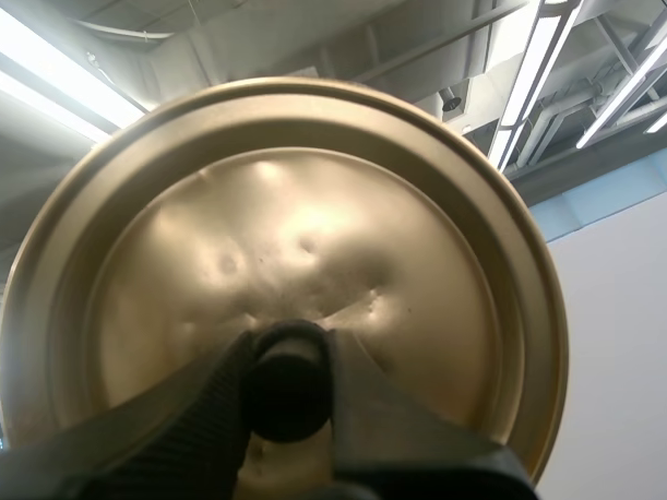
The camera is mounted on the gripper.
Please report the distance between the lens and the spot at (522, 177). Roughly 5.18m.
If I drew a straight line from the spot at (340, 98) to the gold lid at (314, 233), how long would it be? Just about 0.04m.
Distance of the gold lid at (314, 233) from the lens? Looks like 0.14m.
